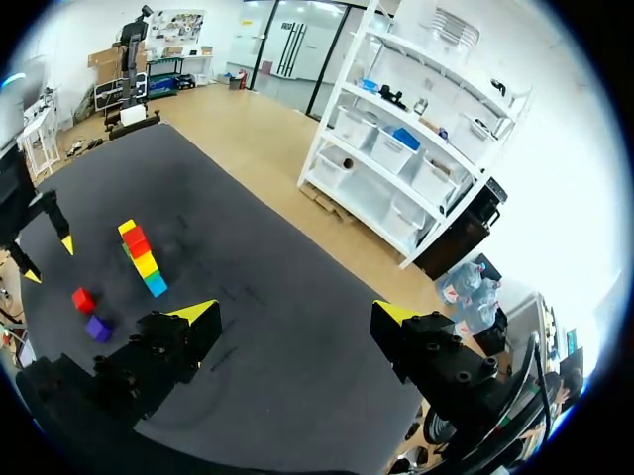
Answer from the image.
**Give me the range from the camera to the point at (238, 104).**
Around 100.8 in.

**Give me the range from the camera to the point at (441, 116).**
Around 45.3 in.

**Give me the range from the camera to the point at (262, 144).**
Around 78.9 in.

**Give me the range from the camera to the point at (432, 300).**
Around 53.5 in.

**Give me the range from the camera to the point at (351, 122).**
Around 48.4 in.

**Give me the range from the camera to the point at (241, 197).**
Around 19.0 in.

